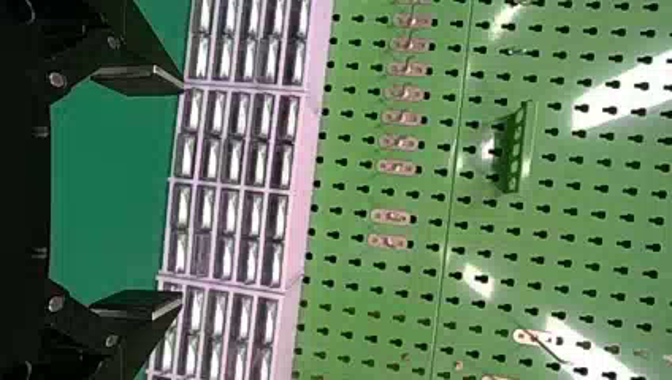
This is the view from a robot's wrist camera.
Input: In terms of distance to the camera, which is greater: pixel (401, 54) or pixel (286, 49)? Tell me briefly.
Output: Pixel (401, 54) lies farther out.
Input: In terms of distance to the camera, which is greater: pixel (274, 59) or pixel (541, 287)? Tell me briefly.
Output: Pixel (541, 287) lies farther out.
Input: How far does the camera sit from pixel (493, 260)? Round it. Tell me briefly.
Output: Somewhere near 66 centimetres.
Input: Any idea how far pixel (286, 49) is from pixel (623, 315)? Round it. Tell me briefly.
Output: Estimated: 77 centimetres.
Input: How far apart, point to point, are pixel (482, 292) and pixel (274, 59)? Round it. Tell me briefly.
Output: My estimate is 57 centimetres.
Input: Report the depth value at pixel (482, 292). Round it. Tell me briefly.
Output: I'd estimate 66 centimetres.
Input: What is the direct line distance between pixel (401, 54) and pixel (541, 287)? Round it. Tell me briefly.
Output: Looks like 53 centimetres.
